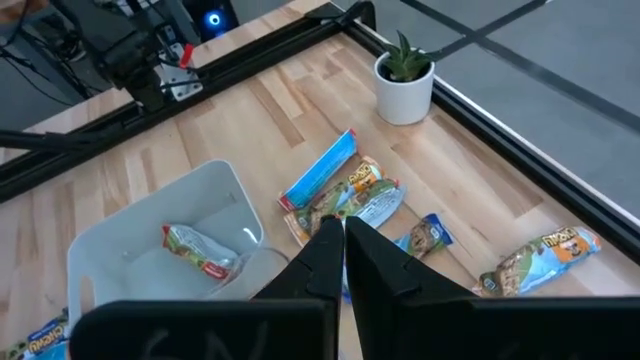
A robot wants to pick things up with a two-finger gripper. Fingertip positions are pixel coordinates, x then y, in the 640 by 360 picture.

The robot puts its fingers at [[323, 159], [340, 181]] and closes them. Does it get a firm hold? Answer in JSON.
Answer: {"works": true}

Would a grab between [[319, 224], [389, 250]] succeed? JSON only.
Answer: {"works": false, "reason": "finger_hits_object"}

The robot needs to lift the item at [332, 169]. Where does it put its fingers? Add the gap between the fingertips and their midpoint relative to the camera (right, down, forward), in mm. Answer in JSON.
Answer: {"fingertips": [[328, 232], [338, 180]], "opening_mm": 73, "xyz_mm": [19, 33, 395]}

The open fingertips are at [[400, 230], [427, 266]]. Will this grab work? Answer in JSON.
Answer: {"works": true}

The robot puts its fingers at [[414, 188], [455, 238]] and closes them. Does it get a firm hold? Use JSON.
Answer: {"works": false, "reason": "slips"}

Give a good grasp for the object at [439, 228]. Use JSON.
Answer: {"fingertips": [[410, 221], [443, 259]]}

